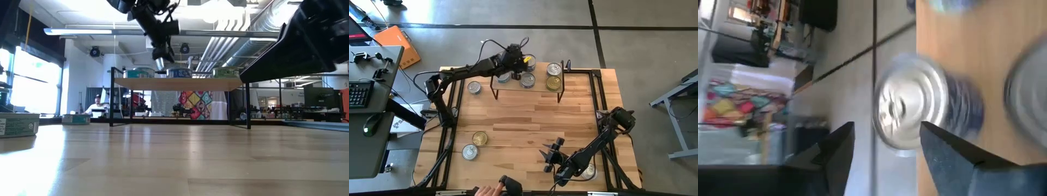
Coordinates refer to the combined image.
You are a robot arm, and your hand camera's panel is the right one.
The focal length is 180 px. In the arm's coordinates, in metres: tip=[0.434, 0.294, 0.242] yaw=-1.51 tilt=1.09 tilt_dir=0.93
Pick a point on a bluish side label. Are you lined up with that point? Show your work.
Bluish side label: at (966, 107)
Where the gripper would land if it went straight down: (972, 135)
Offset right in the picture ≈ 0.011 m (measured parallel to the ground, though from here the point appears left of the landing spot)
Offset up in the picture ≈ 0.021 m
Picture right, in the arm's axes = (cos(yaw), sin(yaw)) = (cos(-1.51), sin(-1.51)) = (0.061, -0.998)
Picture up, in the arm's axes = (-sin(yaw), cos(yaw)) = (0.998, 0.061)
Move = offset right × picture right + offset up × picture up = 0.011 × (0.061, -0.998) + 0.021 × (0.998, 0.061) = (0.022, -0.010) m
New position = tip + move = (0.434, 0.294) + (0.022, -0.010) = (0.456, 0.284) m
Distance to move = √(0.022² + (-0.010)²) = 0.024 m
Lined up (within 0.02 m)? 0.024 ≥ 0.02, so no
